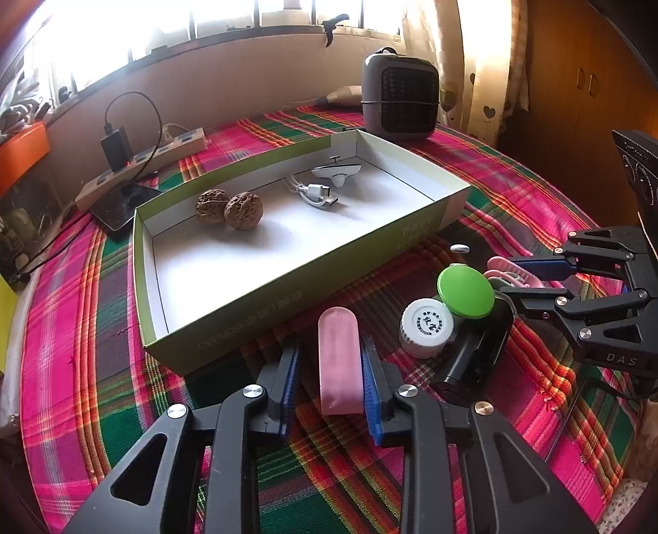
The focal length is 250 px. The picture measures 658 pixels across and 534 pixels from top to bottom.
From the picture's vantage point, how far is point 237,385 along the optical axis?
115mm

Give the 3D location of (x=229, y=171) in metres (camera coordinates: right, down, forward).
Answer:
(-0.089, -0.096, 0.199)

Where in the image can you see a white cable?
[317, 193]

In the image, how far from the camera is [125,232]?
7.83 inches

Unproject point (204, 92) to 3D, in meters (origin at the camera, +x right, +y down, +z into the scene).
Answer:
(-0.258, -0.384, 0.368)

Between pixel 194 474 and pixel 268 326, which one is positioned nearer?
pixel 194 474

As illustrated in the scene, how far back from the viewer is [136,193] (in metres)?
0.24

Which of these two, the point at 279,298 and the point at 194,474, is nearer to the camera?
the point at 194,474

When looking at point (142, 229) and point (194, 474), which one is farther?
point (142, 229)

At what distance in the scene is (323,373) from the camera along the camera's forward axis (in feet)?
0.33

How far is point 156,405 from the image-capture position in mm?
103

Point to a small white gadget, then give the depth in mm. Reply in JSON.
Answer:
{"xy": [337, 173], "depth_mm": 212}

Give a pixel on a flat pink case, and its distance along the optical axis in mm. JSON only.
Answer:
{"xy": [340, 362], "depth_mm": 103}

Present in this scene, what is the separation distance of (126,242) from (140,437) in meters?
0.19

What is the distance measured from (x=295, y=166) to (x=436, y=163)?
0.577ft

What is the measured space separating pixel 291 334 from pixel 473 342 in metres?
0.09

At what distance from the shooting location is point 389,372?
9.0 centimetres

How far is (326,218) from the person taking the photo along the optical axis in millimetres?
196

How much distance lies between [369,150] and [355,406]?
0.822 ft

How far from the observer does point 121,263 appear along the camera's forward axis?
172 mm

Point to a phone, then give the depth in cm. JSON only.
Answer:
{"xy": [123, 208], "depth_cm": 21.8}
